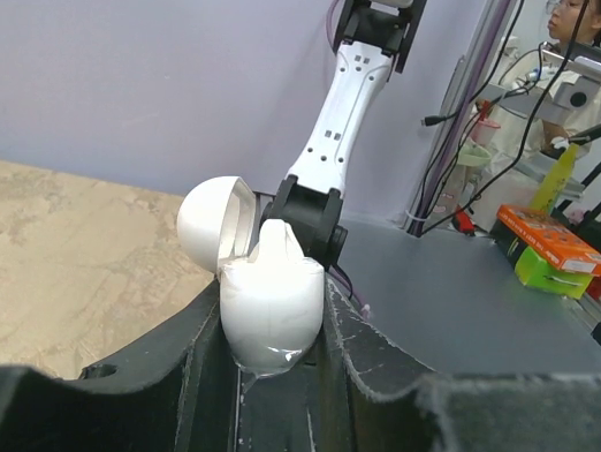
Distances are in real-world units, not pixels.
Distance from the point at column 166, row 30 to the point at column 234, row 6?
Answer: 10.6 centimeters
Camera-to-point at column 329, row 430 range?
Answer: 6.9 centimeters
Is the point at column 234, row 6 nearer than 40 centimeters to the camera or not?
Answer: No
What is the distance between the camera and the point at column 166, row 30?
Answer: 64.5 centimeters
